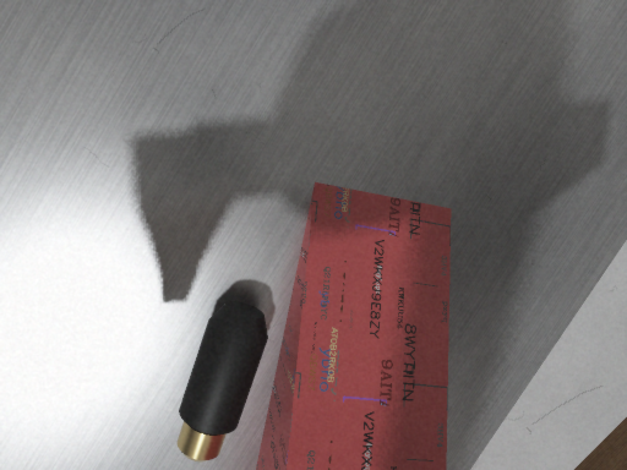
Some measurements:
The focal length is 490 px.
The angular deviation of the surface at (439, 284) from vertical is 65 deg.
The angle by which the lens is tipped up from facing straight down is 17 deg.
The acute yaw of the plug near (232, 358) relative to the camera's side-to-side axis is 70 deg.
